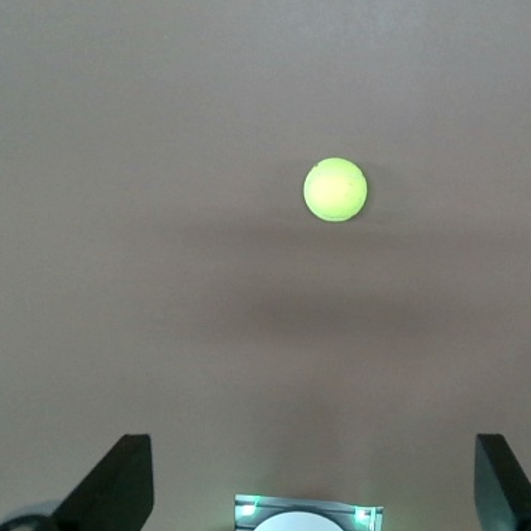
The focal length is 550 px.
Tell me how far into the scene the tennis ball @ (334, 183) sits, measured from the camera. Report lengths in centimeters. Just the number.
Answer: 55.3
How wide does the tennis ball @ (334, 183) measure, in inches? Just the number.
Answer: 2.5
